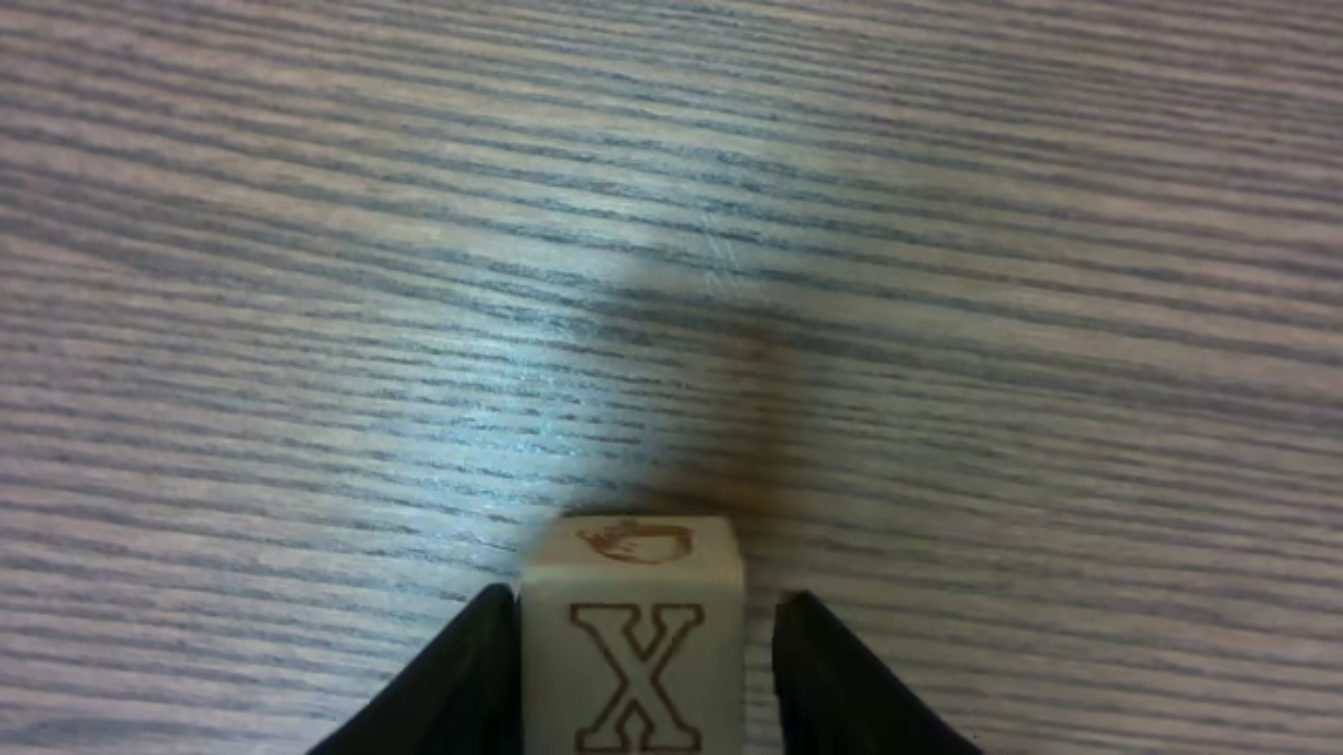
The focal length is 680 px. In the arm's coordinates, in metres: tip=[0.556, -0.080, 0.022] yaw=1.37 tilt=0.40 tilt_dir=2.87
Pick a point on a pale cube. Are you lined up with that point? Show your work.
Pale cube: pixel (628, 651)
Spot straight below the gripper: (664, 624)
Error right in the picture ≈ -0.004 m
Error up in the picture ≈ 0.001 m
Picture right, in the arm's axes = (cos(yaw), sin(yaw)) = (cos(1.37), sin(1.37)) = (0.199, 0.980)
Picture up, in the arm's axes = (-sin(yaw), cos(yaw)) = (-0.980, 0.199)
Move = error right × picture right + error up × picture up = -0.004 × (0.199, 0.980) + 0.001 × (-0.980, 0.199) = (-0.002, -0.004) m
New position = tip + move = (0.556, -0.080) + (-0.002, -0.004) = (0.554, -0.084) m
Distance to move = √((-0.002)² + (-0.004)²) = 0.004 m
Lined up (within 0.02 m)? 0.004 < 0.02, so yes
